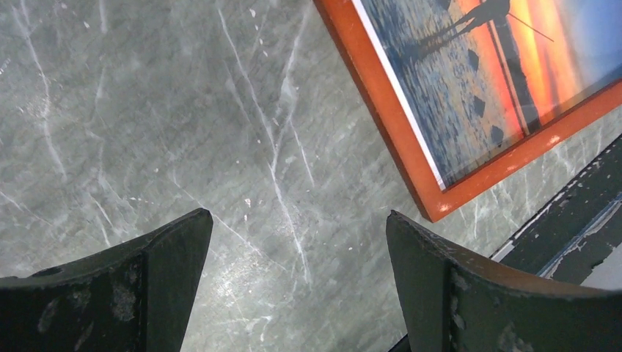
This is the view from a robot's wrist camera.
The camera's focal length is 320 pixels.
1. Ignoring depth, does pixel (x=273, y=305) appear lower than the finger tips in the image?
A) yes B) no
A
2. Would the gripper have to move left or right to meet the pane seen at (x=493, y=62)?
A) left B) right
B
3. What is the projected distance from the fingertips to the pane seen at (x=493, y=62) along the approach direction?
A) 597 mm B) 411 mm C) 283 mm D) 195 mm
D
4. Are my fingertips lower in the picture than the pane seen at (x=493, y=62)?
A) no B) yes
B
